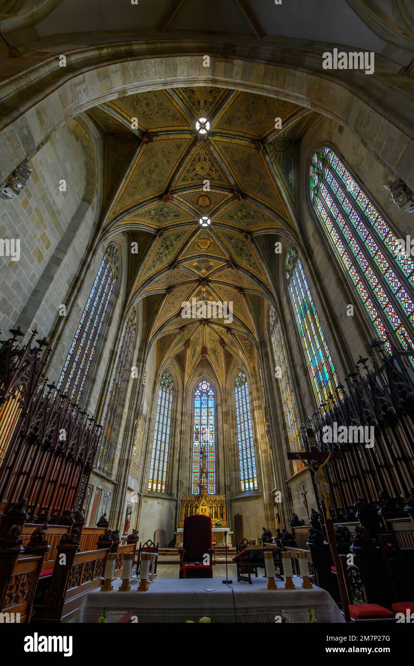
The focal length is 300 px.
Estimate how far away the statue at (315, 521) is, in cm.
539.5
